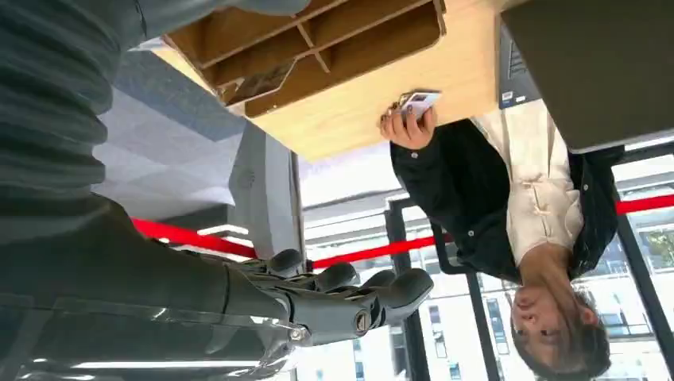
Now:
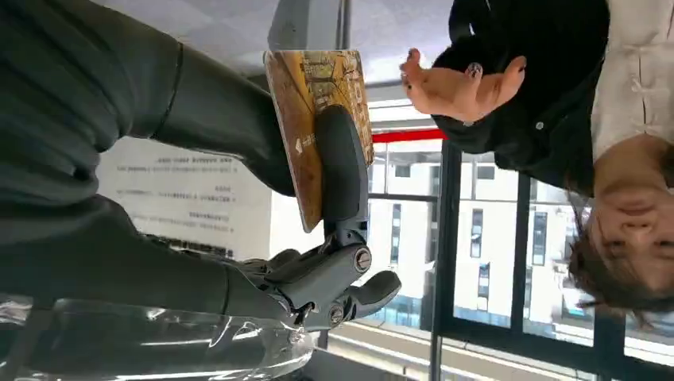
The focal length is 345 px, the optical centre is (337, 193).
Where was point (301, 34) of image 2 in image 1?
[260, 178]
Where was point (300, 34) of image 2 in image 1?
[258, 178]
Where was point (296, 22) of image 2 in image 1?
[253, 169]
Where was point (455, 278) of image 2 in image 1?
out of view
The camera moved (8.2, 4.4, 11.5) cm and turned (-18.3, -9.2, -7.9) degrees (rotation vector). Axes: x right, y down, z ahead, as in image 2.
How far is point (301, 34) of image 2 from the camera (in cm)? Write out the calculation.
In image 1: (260, 178)
Lens distortion: small
With the camera's turn undone = (260, 178) rotated by (18.3, 9.2, 7.9) degrees = (324, 56)
Parallax in x = 324 - 301 = 23 px
Pixels from centre = 324 - 337 = -13 px
Depth = (focal length · move right - pixels from centre · move ahead) / parallax = (345 · 8.2 - (-13) · 11.5) / 23 = (2829 - (-149.5)) / 23 = 2978.5 / 23 = 129.5 cm
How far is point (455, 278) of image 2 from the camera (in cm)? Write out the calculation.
In image 1: out of view, so can't triangulate
Estimated depth ≈ 341.9 cm
